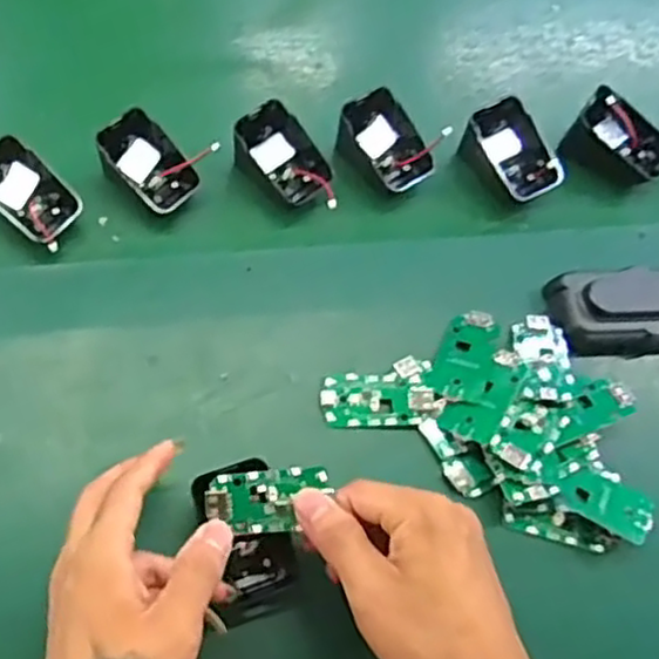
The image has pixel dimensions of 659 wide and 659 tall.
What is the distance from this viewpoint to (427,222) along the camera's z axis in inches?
22.71

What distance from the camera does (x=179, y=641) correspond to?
32.6 cm

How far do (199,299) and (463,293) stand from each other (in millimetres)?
174

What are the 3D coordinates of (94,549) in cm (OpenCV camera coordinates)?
(-10.5, 9.8, 34.0)

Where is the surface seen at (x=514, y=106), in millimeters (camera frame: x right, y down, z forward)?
(119, -151, 578)

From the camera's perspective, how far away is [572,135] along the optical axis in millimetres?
600

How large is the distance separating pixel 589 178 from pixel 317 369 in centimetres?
25.6

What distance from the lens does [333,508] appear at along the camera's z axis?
0.396 meters

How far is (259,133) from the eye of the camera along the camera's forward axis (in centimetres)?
53.3

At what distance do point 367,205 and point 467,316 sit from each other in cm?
10.7

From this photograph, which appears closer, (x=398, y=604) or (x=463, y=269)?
(x=398, y=604)

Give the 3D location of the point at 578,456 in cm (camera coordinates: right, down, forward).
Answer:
(13.6, 7.3, 48.6)

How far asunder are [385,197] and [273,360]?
153 mm

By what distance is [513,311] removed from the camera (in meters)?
0.542

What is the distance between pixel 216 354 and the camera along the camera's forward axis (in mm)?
480

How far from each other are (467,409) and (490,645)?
160 mm

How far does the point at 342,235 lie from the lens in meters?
0.551

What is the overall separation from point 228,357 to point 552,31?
1.303ft

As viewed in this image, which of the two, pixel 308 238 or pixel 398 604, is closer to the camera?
pixel 398 604

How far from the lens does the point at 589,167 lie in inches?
23.82
